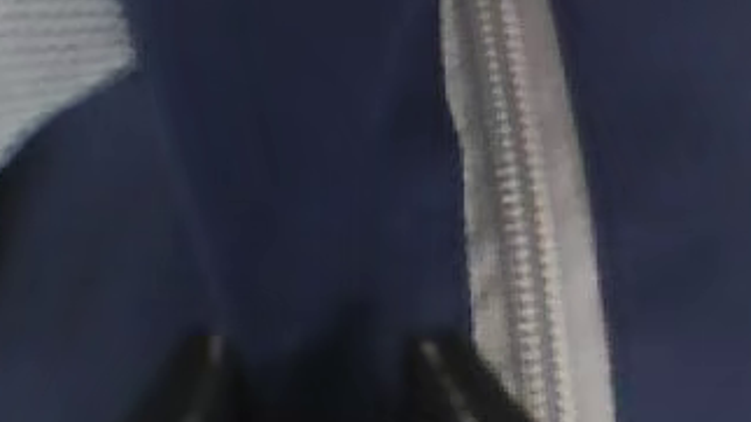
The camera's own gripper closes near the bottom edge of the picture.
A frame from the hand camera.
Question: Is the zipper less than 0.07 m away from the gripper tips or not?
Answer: yes

